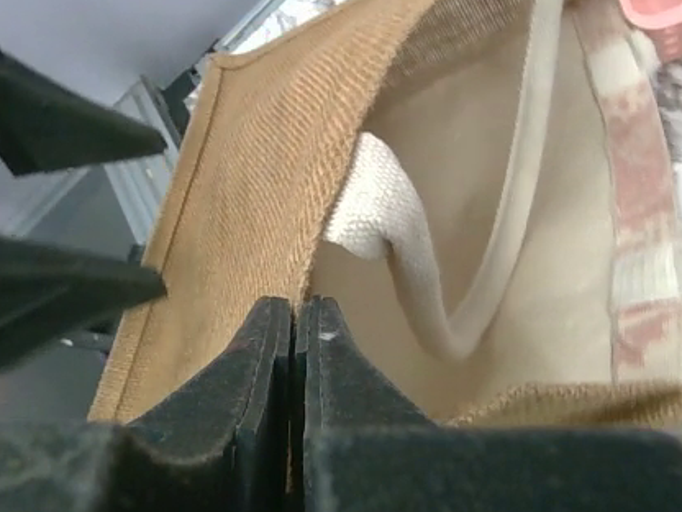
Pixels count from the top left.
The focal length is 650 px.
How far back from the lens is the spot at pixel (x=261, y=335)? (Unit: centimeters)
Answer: approx. 11.3cm
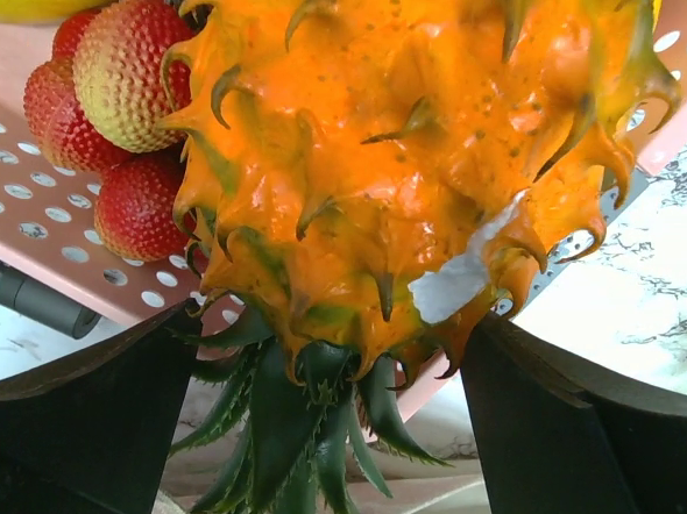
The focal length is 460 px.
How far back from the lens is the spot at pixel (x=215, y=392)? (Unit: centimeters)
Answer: approx. 26.8cm
